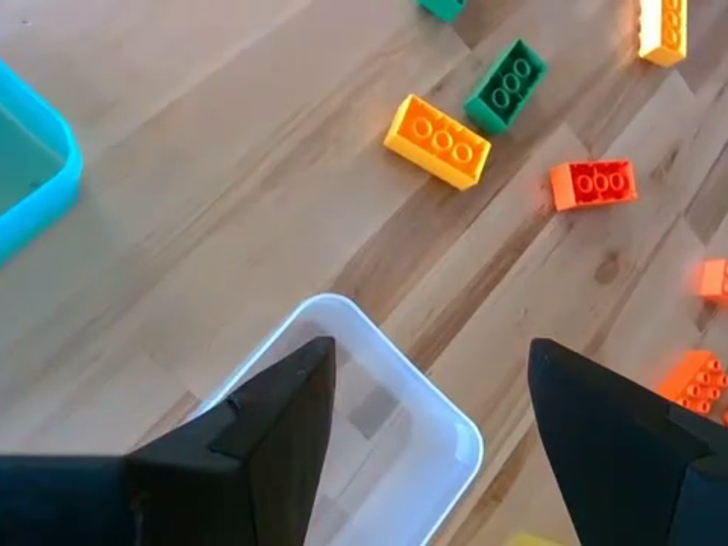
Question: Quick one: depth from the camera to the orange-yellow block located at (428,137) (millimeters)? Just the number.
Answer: 321

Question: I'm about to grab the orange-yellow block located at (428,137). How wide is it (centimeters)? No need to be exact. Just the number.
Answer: 4

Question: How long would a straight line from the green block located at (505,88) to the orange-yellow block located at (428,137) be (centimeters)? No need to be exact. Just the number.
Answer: 8

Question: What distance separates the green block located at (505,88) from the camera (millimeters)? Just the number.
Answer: 346

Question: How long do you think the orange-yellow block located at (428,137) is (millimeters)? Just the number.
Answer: 69

